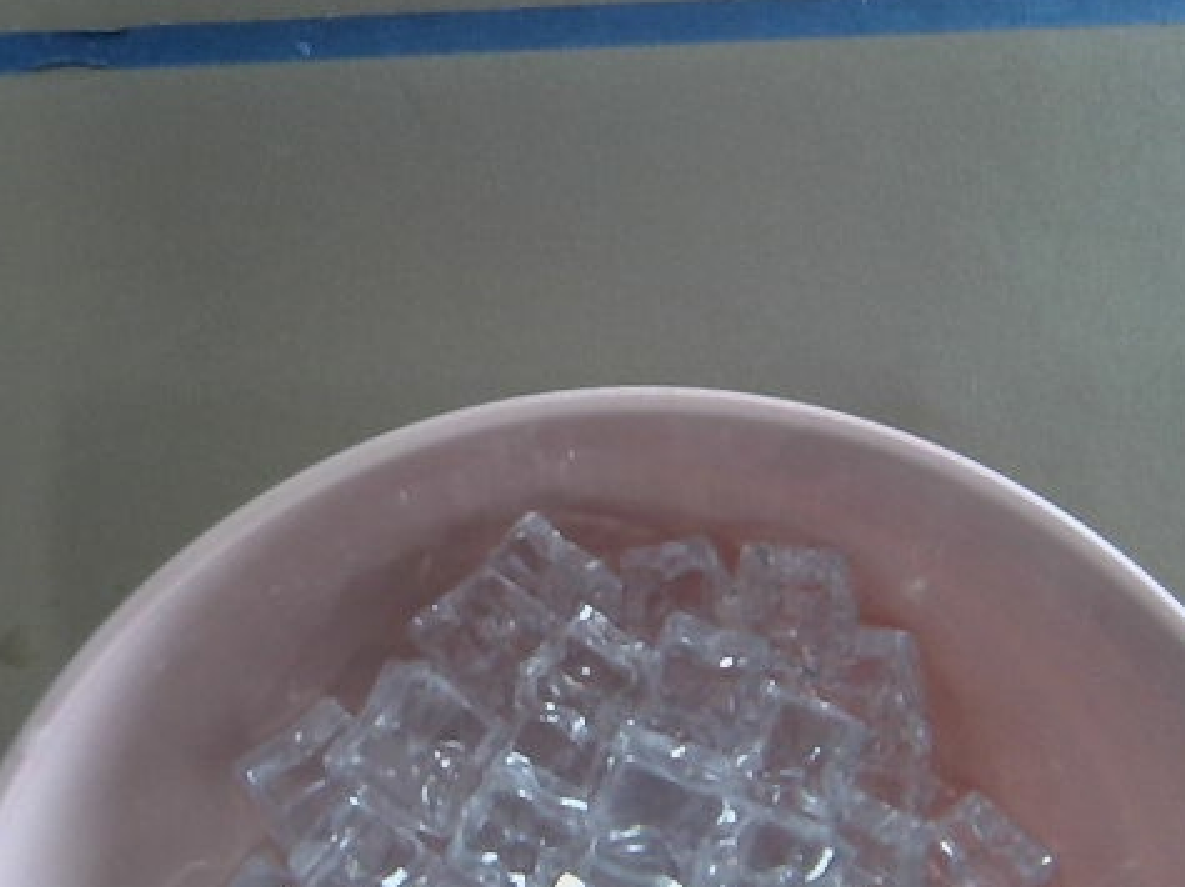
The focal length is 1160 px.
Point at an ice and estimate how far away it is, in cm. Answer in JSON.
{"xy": [286, 775], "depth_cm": 22.1}
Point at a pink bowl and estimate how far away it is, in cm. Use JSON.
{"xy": [1091, 705], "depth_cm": 18.4}
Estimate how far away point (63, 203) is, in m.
0.268
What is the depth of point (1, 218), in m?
0.269
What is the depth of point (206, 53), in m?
0.270
